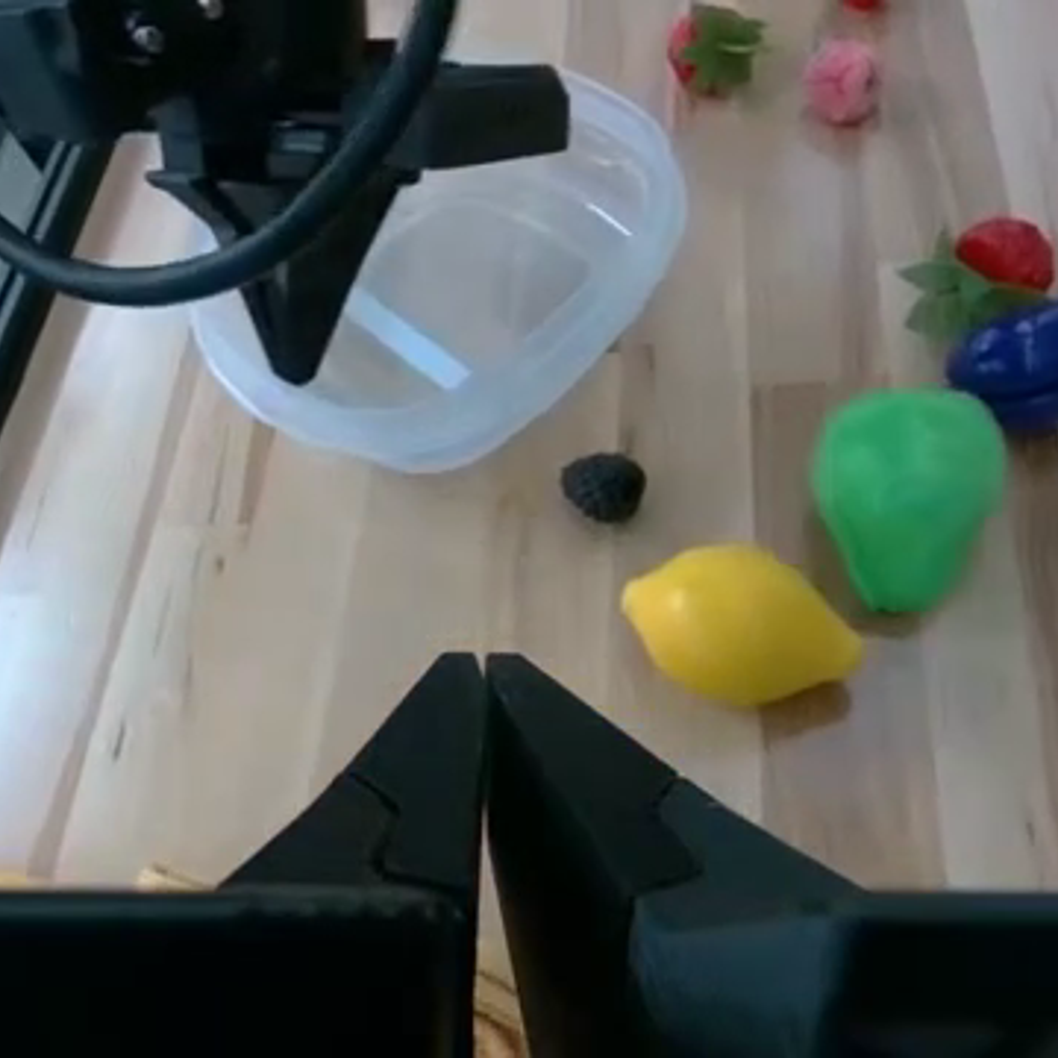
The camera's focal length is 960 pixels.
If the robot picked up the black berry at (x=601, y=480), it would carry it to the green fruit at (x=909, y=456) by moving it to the right in the frame.
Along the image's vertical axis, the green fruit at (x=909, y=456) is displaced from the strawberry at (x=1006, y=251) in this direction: down.
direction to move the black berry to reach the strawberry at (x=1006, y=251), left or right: right
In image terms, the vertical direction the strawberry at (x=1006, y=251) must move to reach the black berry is down.
